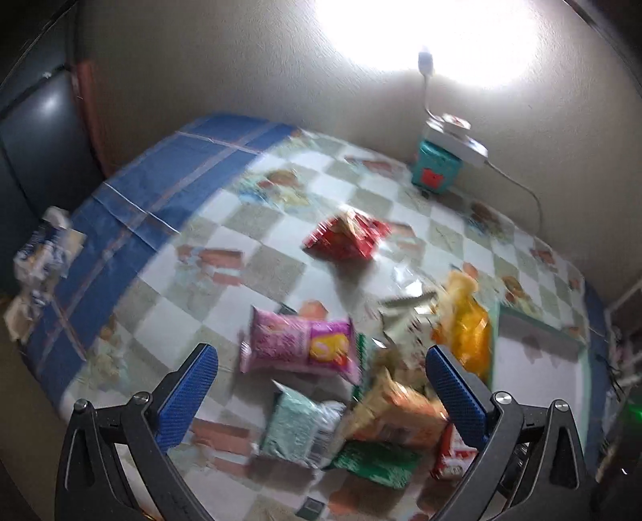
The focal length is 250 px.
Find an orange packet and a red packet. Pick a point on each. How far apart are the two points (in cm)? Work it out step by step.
Orange packet: at (397, 413), depth ≈ 16.4 cm
Red packet: at (347, 236), depth ≈ 28.3 cm
Gap in the image plane ≈ 15.6 cm
Depth gap = 28.3 - 16.4 = 11.9 cm
Straight-line distance = sqrt(gap in the image plane^2 + depth gap^2) = sqrt(15.6^2 + 11.9^2) = 19.6 cm
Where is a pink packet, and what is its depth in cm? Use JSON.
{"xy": [301, 351], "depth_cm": 20.4}
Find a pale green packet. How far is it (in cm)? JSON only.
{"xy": [299, 431], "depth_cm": 17.3}
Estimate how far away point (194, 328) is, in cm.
23.4
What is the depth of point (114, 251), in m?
0.266
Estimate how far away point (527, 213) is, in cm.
39.1
